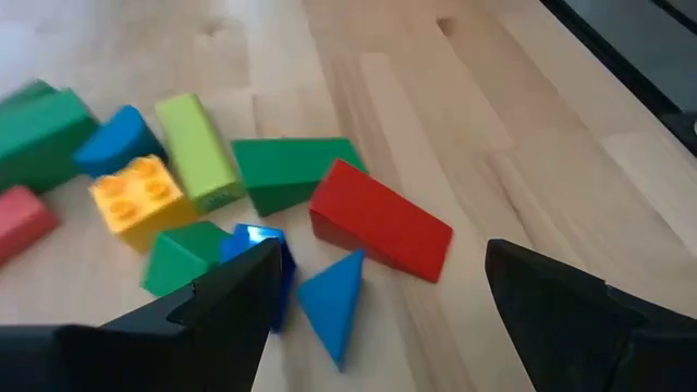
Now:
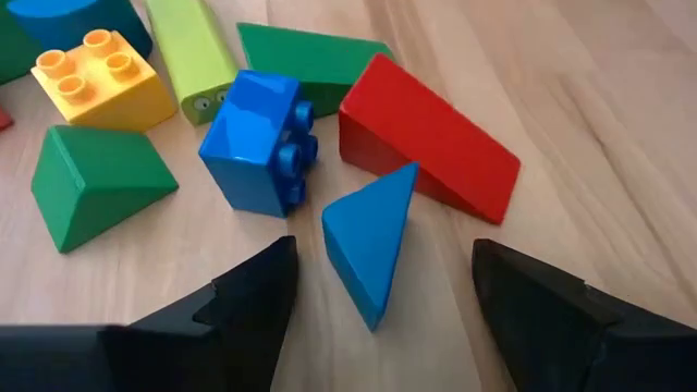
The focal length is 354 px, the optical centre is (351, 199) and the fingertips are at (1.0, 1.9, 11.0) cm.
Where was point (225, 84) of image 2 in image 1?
[225, 185]
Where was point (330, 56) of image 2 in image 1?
[304, 158]
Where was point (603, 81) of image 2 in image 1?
[520, 157]
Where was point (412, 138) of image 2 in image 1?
[365, 223]
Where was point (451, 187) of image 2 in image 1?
[396, 258]
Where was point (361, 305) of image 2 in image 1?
[329, 352]
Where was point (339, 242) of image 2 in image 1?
[310, 310]
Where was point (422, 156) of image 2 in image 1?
[373, 237]
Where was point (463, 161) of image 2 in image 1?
[405, 235]
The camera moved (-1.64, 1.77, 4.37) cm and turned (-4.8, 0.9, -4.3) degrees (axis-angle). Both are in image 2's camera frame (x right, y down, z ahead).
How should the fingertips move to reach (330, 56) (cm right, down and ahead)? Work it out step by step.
In image 1: (304, 158)
Lens distortion: small
Corrected for the turn = (304, 158) rotated by (4.8, -0.9, 4.3) degrees = (302, 124)
Disparity in y = 124 - 56 = 68 px
Pixels from centre = 124 - 199 = -75 px
Depth = (focal length * move down - pixels from centre * move ahead) / disparity = (354 * 1.77 - (-75) * 4.37) / 68 = (626.58 - (-327.75)) / 68 = 954.33 / 68 = 14.0 cm
Right of the camera = (x - centre x) * depth / focal length = (330 - 351) * 14.0 / 354 = -0.8 cm
Down from the camera = (y - centre y) * depth / focal length = (56 - 199) * 14.0 / 354 = -5.7 cm
From the fingertips = (right, down, depth) - fingertips = (-0.8, -5.7, 14.0) - (1.0, 1.9, 11.0) = (-1.8, -7.6, 3.0) cm
Is that point where the fingertips would close? no
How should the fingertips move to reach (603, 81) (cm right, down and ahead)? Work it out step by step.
In image 1: (520, 157)
Lens distortion: small
Corrected for the turn = (520, 157) rotated by (4.8, -0.9, 4.3) degrees = (519, 140)
Disparity in x = 519 - 603 = -84 px
Pixels from centre = 519 - 351 = 168 px
Depth = (focal length * move right - pixels from centre * move ahead) / disparity = (354 * (-1.64) - 168 * 4.37) / (-84) = (-580.56 - 734.16) / (-84) = -1314.72 / (-84) = 15.7 cm
Right of the camera: about 11.4 cm
Down from the camera: about -5.3 cm
From the fingertips = (right, down, depth) - fingertips = (11.4, -5.3, 15.7) - (1.0, 1.9, 11.0) = (10.4, -7.2, 4.7) cm
Is that point where the fingertips would close? no
